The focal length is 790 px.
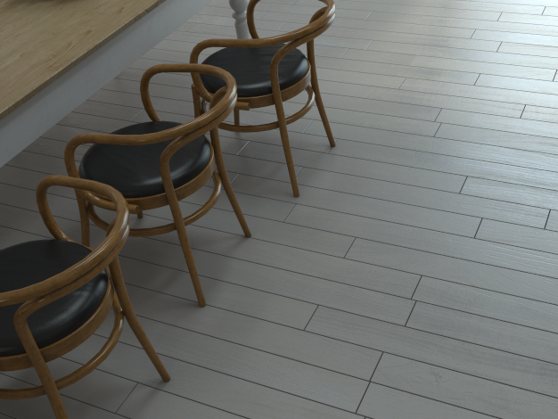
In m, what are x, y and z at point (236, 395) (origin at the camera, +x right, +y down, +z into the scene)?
(-0.13, 0.57, 2.46)

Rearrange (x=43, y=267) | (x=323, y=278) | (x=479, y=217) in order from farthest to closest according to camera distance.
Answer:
1. (x=479, y=217)
2. (x=323, y=278)
3. (x=43, y=267)

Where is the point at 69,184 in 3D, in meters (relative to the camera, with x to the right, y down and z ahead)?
(-0.60, -0.07, 2.24)

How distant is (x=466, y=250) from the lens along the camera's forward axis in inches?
115

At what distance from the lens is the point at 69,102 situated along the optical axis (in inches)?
109

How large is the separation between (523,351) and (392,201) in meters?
0.90

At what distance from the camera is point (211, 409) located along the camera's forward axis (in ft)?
7.95

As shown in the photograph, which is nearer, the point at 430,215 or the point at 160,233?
the point at 160,233

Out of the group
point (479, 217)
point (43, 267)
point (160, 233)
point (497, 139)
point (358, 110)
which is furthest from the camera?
point (358, 110)

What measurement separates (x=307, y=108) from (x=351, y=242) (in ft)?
1.99

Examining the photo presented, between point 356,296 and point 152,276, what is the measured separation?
77 cm

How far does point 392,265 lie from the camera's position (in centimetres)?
288

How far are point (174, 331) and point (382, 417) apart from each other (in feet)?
2.57

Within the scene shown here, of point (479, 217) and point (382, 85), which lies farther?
point (382, 85)

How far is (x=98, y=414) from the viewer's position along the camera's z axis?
2.45 meters

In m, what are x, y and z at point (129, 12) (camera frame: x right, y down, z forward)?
(-0.57, -0.75, 2.98)

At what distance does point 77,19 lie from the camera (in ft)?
9.78

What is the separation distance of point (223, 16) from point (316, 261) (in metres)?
2.50

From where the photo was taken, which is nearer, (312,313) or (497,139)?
(312,313)

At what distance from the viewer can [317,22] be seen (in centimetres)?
291

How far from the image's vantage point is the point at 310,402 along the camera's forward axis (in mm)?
2411

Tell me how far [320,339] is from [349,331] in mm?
103

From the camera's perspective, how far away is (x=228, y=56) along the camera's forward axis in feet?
10.8
